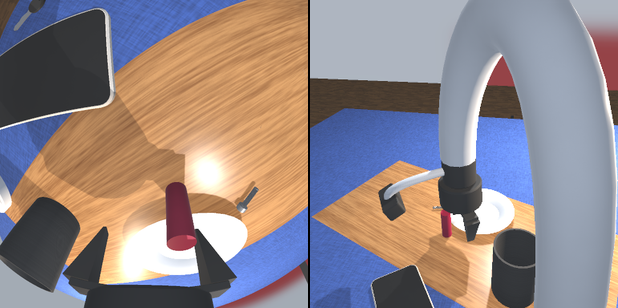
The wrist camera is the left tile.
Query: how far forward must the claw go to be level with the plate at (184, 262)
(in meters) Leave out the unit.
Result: 0.022
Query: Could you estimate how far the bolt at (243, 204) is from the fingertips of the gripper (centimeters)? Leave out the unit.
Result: 9.5
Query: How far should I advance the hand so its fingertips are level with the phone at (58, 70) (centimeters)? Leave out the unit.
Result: 2.1
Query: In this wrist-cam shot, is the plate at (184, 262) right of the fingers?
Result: yep
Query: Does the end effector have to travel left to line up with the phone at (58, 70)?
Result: yep
